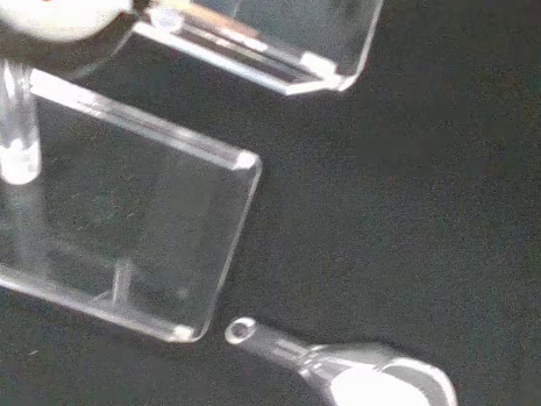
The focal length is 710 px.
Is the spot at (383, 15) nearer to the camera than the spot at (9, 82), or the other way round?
That's the spot at (9, 82).
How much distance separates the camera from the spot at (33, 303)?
It's 294 millimetres away.
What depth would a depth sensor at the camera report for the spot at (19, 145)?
Its depth is about 306 millimetres.
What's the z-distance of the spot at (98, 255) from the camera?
309 millimetres, roughly.
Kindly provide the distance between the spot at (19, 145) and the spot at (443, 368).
Best guess: 215 millimetres.
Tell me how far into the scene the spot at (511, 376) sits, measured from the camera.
Looks like 339 millimetres.
